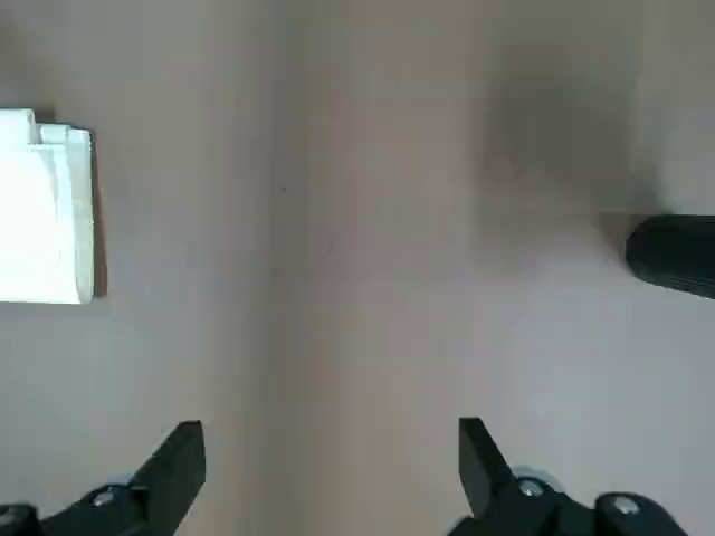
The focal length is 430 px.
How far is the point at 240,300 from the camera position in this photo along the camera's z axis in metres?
0.60

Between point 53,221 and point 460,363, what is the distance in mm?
599

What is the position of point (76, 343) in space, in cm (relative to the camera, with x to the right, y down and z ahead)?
(-40.6, 10.6, 61.8)

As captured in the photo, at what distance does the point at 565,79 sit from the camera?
555 millimetres

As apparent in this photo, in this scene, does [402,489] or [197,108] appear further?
[402,489]

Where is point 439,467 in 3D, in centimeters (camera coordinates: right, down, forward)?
(11.8, 28.8, 62.8)

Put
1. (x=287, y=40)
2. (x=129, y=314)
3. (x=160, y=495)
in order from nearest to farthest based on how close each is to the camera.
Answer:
1. (x=160, y=495)
2. (x=287, y=40)
3. (x=129, y=314)

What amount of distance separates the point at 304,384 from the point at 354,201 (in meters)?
0.27

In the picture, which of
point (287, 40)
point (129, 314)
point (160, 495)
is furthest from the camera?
point (129, 314)

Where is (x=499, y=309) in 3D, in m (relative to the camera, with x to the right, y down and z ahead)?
(0.194, 0.055, 0.596)

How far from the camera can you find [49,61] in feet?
1.87

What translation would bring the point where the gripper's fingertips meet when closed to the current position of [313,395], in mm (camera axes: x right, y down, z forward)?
(-57, 126, 462)

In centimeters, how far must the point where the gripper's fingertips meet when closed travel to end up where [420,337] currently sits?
46.0

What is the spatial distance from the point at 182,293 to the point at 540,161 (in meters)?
0.52

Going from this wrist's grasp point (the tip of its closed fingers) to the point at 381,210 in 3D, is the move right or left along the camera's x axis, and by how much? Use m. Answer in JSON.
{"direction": "right", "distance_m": 0.039}

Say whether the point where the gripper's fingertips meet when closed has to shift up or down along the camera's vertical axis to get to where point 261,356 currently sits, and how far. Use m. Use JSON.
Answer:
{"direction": "down", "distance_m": 0.068}

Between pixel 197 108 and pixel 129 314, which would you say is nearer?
pixel 197 108

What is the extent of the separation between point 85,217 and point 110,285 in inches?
3.91

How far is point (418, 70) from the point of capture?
1.831 ft

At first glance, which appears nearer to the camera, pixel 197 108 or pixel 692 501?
pixel 197 108

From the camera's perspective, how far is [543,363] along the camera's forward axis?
60.4 cm

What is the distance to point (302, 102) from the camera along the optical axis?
567 mm

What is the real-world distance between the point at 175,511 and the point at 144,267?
54.6 cm

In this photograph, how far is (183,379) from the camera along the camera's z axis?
0.62m

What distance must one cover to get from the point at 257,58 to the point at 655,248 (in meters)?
0.55

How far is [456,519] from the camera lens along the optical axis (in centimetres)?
63.8

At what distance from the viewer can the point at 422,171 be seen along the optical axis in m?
0.57
